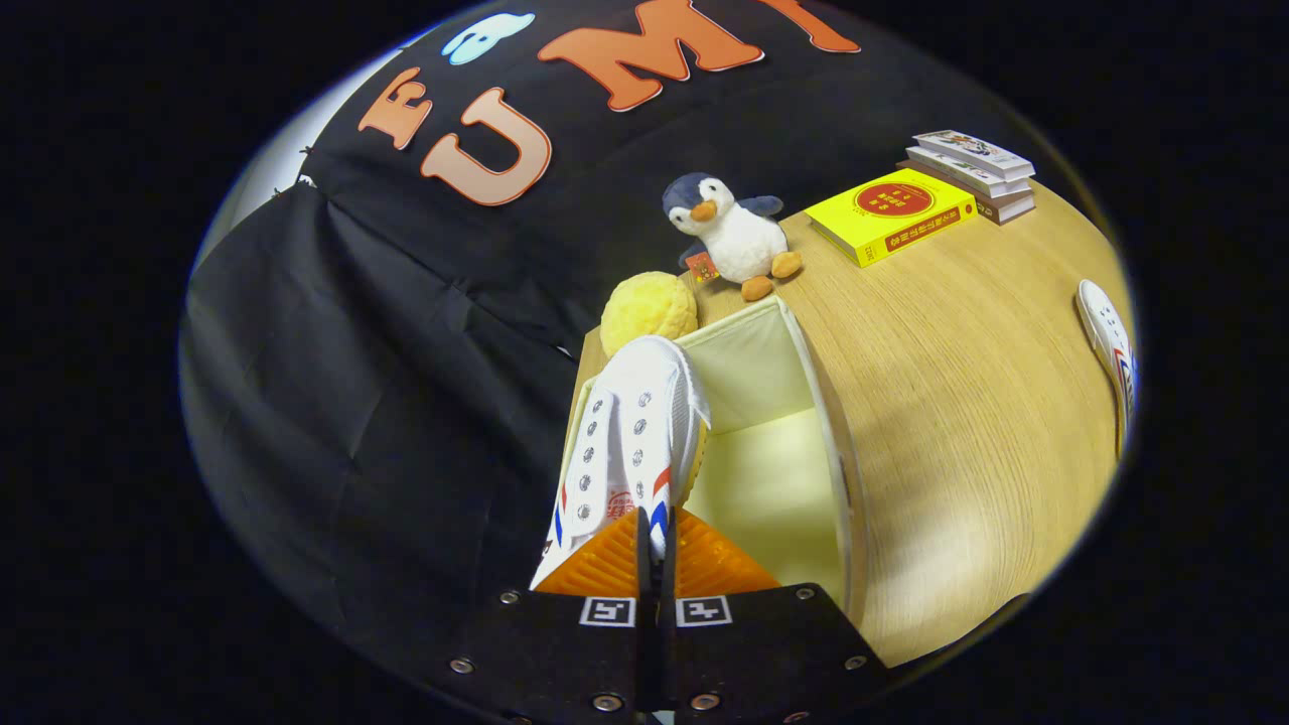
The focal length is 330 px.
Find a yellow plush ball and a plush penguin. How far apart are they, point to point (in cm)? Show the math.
Yellow plush ball: pixel (651, 308), depth ~ 44.4 cm
Plush penguin: pixel (745, 243), depth ~ 41.0 cm
Gap in the image plane ~ 16.6 cm
Depth gap = 44.4 - 41.0 = 3.4 cm
Distance = sqrt(gap in the image plane**2 + depth gap**2) = sqrt(16.6**2 + 3.4**2) = 16.9 cm
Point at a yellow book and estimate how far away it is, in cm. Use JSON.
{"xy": [883, 214], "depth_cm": 33.7}
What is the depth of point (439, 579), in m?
0.523
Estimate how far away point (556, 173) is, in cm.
56.5
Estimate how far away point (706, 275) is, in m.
0.484
